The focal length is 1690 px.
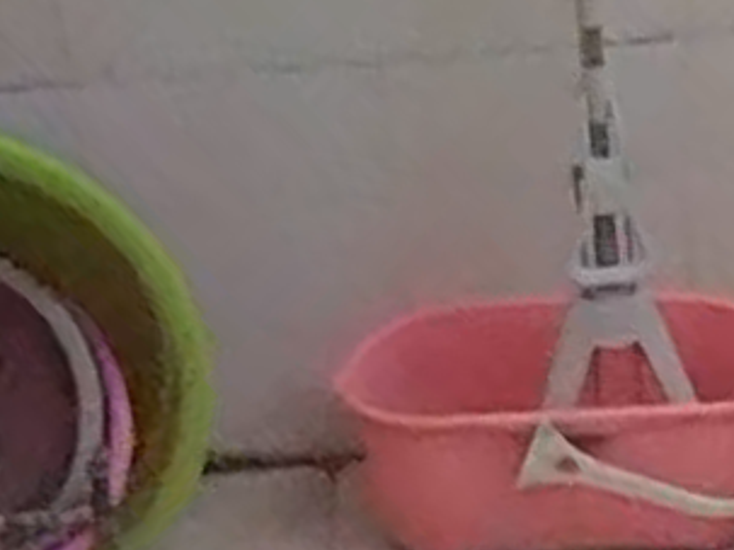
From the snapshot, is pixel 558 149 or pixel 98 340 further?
pixel 558 149

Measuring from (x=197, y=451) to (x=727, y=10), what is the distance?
27.58 inches

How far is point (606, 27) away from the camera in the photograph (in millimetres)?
1599

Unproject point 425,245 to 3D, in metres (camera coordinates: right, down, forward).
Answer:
(0.058, -0.029, 1.681)

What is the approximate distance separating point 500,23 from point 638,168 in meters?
0.194

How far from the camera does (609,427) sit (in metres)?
1.556

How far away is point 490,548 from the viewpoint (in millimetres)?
1634

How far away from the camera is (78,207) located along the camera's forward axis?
145.2 centimetres

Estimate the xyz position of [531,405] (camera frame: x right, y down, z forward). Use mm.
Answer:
(156, 124, 1600)

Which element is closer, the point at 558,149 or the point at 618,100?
the point at 618,100

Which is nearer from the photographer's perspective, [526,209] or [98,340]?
[98,340]

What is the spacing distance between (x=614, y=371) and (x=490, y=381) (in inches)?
5.33

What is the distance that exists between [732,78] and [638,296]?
0.260 metres

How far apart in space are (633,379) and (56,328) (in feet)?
1.809

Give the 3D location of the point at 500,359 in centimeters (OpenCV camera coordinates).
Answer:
(12.7, 8.1, 161.4)

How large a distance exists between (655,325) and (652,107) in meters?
0.216

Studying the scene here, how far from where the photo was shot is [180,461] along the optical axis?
171.2 centimetres

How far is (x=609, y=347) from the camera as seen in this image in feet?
5.368

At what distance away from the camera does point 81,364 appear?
1568mm

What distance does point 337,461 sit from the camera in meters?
1.895

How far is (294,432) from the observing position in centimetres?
184.4
